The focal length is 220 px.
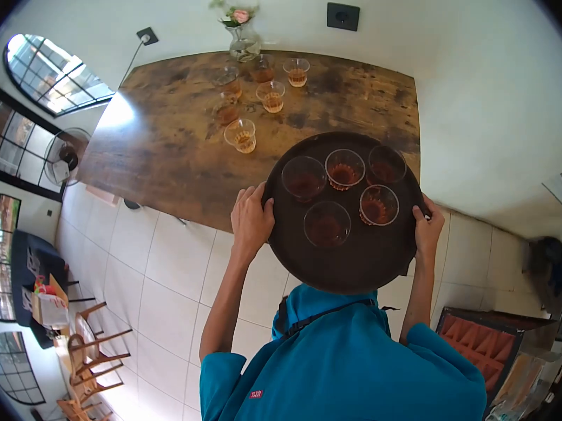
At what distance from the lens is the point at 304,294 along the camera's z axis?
0.586 meters

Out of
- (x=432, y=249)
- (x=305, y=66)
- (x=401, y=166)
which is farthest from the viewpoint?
(x=305, y=66)

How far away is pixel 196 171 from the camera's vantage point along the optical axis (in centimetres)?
50.0

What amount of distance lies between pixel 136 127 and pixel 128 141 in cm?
5.6

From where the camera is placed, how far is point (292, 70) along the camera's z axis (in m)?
0.487

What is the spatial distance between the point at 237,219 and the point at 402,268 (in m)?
0.357

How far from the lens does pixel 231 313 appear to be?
0.362 m

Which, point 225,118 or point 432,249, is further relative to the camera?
point 225,118

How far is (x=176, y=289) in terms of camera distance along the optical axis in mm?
1487

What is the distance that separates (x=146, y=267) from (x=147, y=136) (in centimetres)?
148.8

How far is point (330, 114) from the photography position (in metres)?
0.491

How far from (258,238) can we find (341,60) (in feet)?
1.907

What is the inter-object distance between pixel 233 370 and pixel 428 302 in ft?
1.284

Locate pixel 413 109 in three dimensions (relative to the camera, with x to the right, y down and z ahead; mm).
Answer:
(369, -285, 469)

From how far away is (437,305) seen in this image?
4.199 feet

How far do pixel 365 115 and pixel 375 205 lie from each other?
0.248 m

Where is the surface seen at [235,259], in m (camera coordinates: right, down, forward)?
(-0.081, 0.086, 0.366)

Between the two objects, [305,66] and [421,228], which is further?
[305,66]

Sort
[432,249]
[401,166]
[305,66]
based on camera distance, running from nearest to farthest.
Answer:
[432,249], [401,166], [305,66]

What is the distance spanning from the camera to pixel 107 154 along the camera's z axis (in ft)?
1.884

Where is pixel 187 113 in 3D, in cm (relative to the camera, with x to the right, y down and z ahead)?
(-28.1, -29.1, 55.5)

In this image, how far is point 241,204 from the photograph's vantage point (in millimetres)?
391

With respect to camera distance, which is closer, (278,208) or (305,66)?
(278,208)
